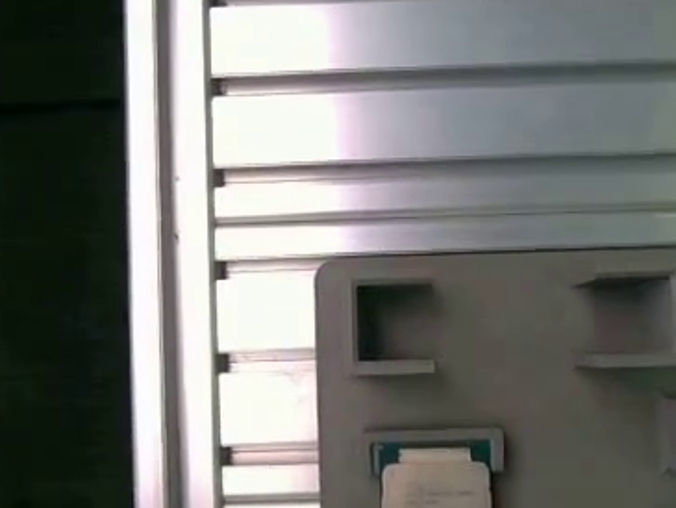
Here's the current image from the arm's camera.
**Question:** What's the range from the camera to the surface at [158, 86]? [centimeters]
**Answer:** 33.1 centimeters

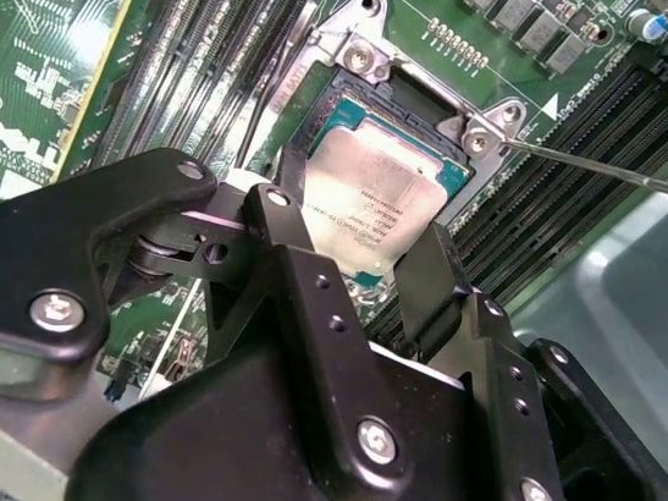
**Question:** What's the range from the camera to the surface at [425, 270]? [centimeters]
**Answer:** 14.3 centimeters

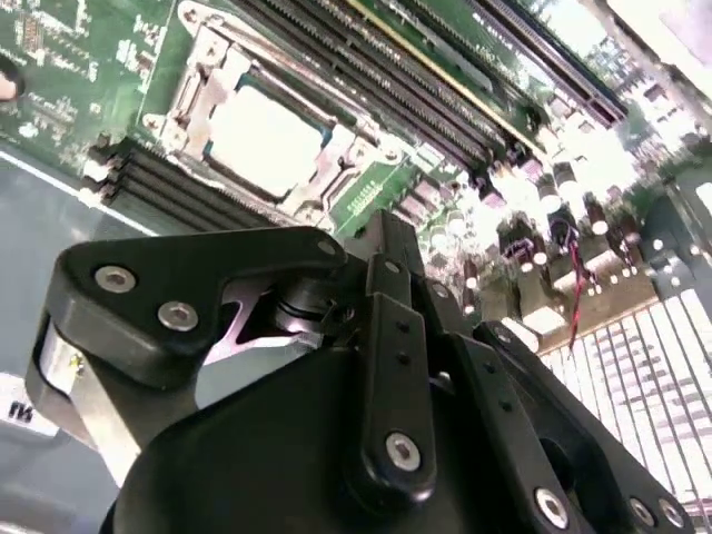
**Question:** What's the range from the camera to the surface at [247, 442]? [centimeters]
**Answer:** 6.2 centimeters

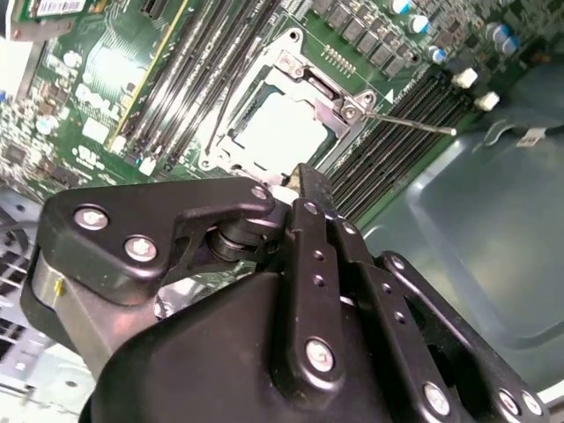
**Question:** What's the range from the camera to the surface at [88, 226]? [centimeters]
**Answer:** 6.9 centimeters

